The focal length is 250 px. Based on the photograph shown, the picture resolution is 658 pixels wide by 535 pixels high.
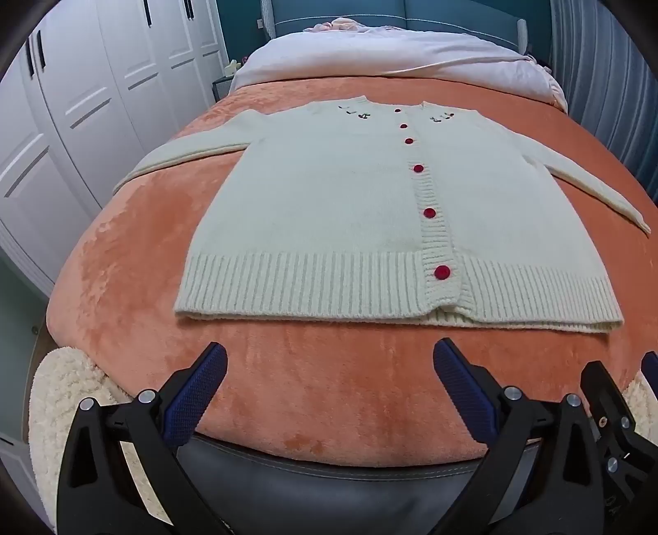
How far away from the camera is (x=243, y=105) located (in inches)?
23.05

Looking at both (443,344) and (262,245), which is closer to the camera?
(443,344)

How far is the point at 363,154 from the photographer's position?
0.308 metres

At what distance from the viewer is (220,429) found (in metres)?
0.144

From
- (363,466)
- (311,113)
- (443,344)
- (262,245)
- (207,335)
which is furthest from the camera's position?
(311,113)

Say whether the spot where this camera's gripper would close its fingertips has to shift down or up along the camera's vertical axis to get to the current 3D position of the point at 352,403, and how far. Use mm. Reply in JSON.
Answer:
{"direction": "down", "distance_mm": 54}

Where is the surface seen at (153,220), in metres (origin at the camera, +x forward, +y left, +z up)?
(0.285, 0.242, 0.066)

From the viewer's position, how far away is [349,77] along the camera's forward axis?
0.747 meters

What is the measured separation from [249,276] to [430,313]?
0.473ft

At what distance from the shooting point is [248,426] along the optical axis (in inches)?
5.70

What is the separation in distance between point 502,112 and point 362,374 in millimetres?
799

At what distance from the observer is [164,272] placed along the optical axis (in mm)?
222

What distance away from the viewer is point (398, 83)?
655 millimetres

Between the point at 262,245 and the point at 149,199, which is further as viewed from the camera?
the point at 149,199

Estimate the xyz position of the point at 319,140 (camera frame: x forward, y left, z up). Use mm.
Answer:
(346, 12, 191)

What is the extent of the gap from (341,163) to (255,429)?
11.60 inches

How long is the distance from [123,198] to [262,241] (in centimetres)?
36.6

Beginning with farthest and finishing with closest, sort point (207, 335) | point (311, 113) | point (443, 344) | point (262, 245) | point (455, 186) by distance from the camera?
point (311, 113), point (455, 186), point (262, 245), point (207, 335), point (443, 344)

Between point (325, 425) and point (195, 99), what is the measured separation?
1850 millimetres

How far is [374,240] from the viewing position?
0.699 ft

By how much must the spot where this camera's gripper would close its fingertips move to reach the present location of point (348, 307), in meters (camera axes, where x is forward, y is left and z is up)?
(0.047, -0.015, 0.007)

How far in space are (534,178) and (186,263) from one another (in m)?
0.463

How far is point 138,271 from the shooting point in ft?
0.742

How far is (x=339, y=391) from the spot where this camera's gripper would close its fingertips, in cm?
5.3

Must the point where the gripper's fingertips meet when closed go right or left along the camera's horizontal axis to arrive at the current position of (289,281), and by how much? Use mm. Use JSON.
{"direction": "left", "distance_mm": 30}

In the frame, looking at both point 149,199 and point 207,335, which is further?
point 149,199

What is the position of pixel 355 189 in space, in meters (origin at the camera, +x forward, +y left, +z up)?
(0.260, -0.029, 0.083)
